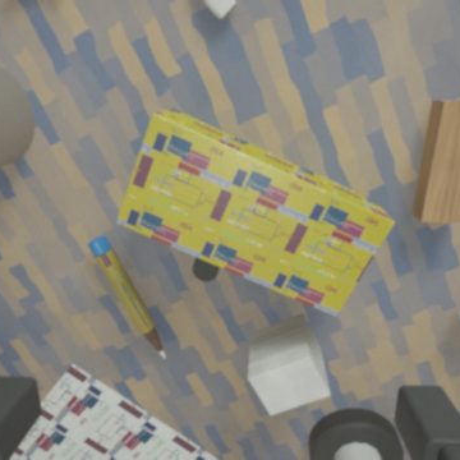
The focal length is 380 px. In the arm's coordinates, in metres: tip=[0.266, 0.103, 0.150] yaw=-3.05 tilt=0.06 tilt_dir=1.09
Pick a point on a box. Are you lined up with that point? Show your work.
Box: pixel (251, 211)
Spot straight below the gripper: (246, 214)
Error right in the image: about 0.003 m
Error up in the image: about 0.002 m
Image right, in the arm's axes = (cos(yaw), sin(yaw)) = (cos(-3.05), sin(-3.05)) = (-0.996, -0.091)
Image up, in the arm's axes = (-sin(yaw), cos(yaw)) = (0.091, -0.996)
Move = error right * image right + error up * image up = 0.003 * (-0.996, -0.091) + 0.002 * (0.091, -0.996) = (-0.003, -0.002) m
Goal = tip + move = (0.266, 0.103) + (-0.003, -0.002) = (0.263, 0.101) m
Length of the move = sqrt((-0.003)^2 + (-0.002)^2) = 0.004 m
Lined up (within 0.02 m)? 0.004 < 0.02, so yes
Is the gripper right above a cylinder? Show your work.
Cylinder: pixel (205, 270)
Spot straight below the gripper: (246, 214)
Error right in the image: about -0.033 m
Error up in the image: about -0.050 m
Image right, in the arm's axes = (cos(yaw), sin(yaw)) = (cos(-3.05), sin(-3.05)) = (-0.996, -0.091)
Image up, in the arm's axes = (-sin(yaw), cos(yaw)) = (0.091, -0.996)
Move = error right * image right + error up * image up = -0.033 * (-0.996, -0.091) + (-0.050) * (0.091, -0.996) = (0.028, 0.053) m
Goal = tip + move = (0.266, 0.103) + (0.028, 0.053) = (0.294, 0.156) m
Length of the move = sqrt(0.028^2 + 0.053^2) = 0.060 m
Lined up (within 0.02 m)? 0.060 >= 0.02, so no
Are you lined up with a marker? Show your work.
Marker: pixel (125, 290)
Spot straight below the gripper: (246, 214)
Error right in the image: about -0.107 m
Error up in the image: about -0.085 m
Image right, in the arm's axes = (cos(yaw), sin(yaw)) = (cos(-3.05), sin(-3.05)) = (-0.996, -0.091)
Image up, in the arm's axes = (-sin(yaw), cos(yaw)) = (0.091, -0.996)
Move = error right * image right + error up * image up = -0.107 * (-0.996, -0.091) + (-0.085) * (0.091, -0.996) = (0.099, 0.094) m
Goal = tip + move = (0.266, 0.103) + (0.099, 0.094) = (0.365, 0.197) m
Length of the move = sqrt(0.099^2 + 0.094^2) = 0.137 m
Lined up (within 0.02 m)? 0.137 >= 0.02, so no
